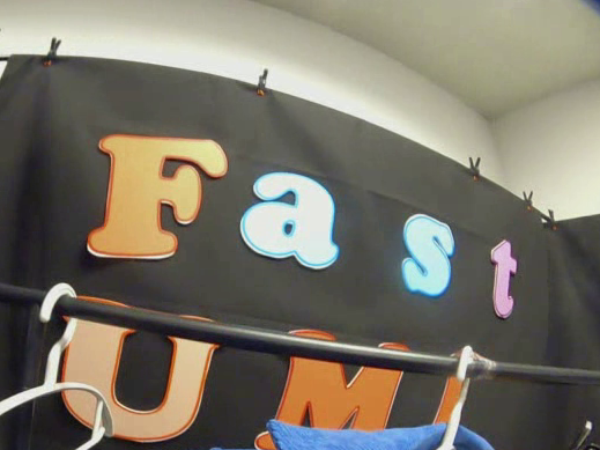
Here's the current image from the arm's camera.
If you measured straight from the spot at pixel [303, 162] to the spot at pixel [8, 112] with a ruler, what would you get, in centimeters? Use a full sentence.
A string stretched from the spot at pixel [303, 162] to the spot at pixel [8, 112] would measure 70.1 cm.
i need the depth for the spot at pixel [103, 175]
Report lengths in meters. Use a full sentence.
The camera sees the spot at pixel [103, 175] at a depth of 0.657 m.
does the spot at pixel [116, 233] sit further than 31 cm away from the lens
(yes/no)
yes
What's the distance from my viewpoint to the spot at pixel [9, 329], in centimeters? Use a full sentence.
From the viewpoint of this photo, the spot at pixel [9, 329] is 52.4 cm away.
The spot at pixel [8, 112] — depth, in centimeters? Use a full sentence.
The z-distance from the camera to the spot at pixel [8, 112] is 63.0 cm.
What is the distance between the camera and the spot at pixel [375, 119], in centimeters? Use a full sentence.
The spot at pixel [375, 119] appears at a camera distance of 110.4 cm.
